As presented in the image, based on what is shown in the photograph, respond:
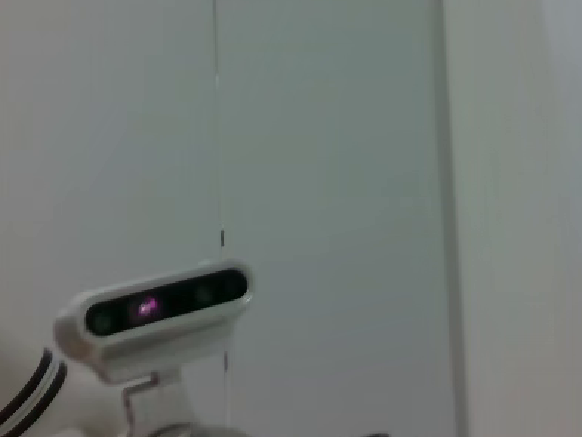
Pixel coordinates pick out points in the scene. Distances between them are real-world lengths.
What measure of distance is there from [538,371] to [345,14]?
0.67 m

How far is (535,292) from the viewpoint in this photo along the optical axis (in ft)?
3.66

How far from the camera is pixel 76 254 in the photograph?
1.41 meters

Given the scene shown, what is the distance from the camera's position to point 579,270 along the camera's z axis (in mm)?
991

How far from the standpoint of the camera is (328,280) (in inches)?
56.25

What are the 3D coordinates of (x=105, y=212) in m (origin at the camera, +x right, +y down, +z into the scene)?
(-0.289, -0.010, 1.418)

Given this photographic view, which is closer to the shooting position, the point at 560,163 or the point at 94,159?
the point at 560,163

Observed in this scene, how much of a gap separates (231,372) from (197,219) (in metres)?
0.24

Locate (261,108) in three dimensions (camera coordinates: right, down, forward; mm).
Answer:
(-48, -178, 1448)

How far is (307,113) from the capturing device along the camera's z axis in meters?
1.45

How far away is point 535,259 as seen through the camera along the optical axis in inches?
43.65

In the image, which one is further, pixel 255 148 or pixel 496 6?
pixel 255 148

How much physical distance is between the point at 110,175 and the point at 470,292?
0.59 meters

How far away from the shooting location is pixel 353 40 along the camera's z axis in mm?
1464

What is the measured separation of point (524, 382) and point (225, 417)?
47.6cm

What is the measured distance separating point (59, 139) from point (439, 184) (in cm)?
60.7

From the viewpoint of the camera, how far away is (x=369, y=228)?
1438 mm

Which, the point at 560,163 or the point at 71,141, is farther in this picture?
the point at 71,141

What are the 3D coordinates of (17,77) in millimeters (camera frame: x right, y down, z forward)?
(-430, -222, 1428)

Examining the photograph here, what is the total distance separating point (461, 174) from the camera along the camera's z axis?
4.479ft

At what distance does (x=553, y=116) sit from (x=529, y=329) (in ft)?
0.93
